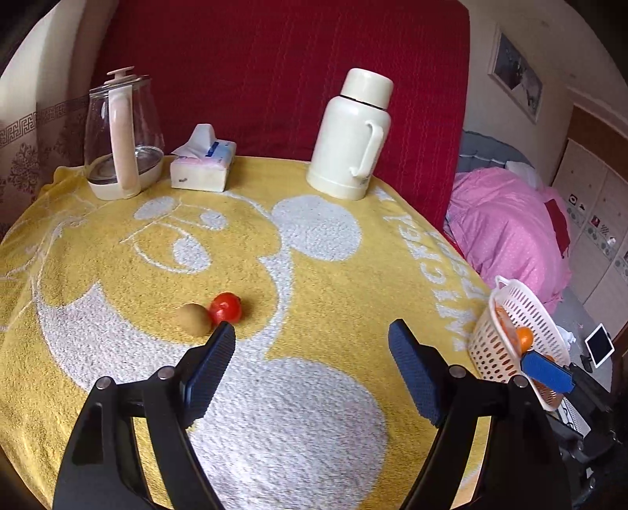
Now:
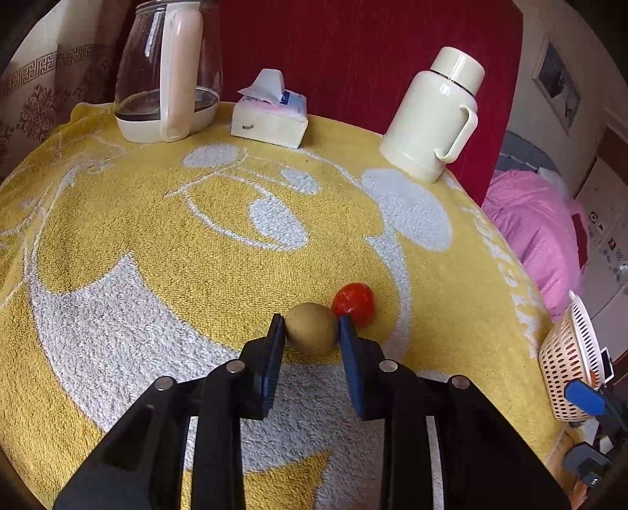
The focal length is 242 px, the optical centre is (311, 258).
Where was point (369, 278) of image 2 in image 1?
[253, 288]
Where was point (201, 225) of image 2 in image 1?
[141, 260]
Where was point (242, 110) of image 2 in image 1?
[176, 168]
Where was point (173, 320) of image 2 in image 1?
[120, 318]
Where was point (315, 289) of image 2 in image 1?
[208, 297]
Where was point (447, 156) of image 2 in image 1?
[359, 173]
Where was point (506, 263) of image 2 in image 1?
[434, 262]
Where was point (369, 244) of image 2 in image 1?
[261, 262]
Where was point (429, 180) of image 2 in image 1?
[354, 197]
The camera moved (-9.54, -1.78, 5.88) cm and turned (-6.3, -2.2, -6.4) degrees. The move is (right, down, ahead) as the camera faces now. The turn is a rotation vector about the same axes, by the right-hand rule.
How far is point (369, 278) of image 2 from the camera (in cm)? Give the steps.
Match in image 1: (253, 288)
Lens distortion: small
With the camera's turn undone = (253, 288) rotated by (6.3, 2.2, 6.4) degrees = (262, 255)
Parallax in x = 262 − 369 = -107 px
Pixels from centre = 262 − 311 = -49 px
Depth = (focal length × move right − pixels from centre × move ahead) / parallax = (242 × (-9.54) − (-49) × 5.88) / (-107) = (-2308.68 − (-288.12)) / (-107) = -2020.56 / (-107) = 18.9 cm
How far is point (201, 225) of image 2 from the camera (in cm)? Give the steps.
Match in image 1: (141, 260)
Lens distortion: too large to triangulate
Depth ≈ 16.4 cm
